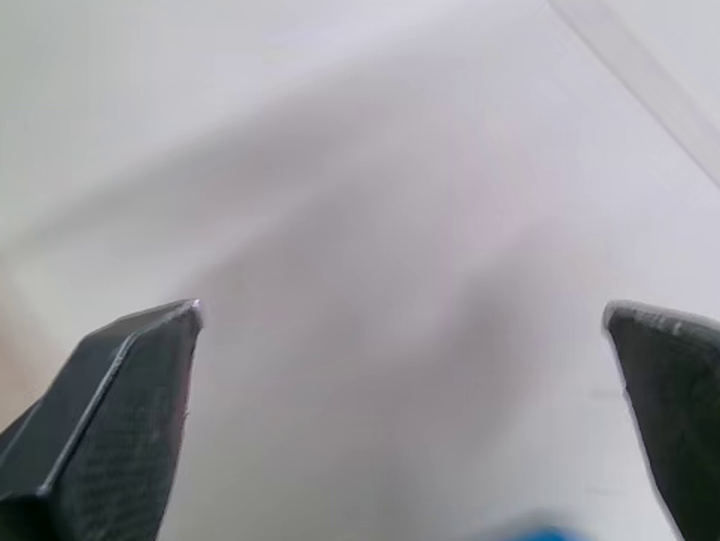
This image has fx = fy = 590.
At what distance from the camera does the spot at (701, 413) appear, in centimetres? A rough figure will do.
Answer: 7
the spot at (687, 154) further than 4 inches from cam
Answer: Yes.
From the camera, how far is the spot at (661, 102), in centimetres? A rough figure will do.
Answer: 22
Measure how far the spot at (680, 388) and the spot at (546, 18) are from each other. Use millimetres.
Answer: 188
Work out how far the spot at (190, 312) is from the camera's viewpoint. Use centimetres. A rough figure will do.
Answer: 10
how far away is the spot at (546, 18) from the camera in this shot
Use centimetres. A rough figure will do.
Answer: 23
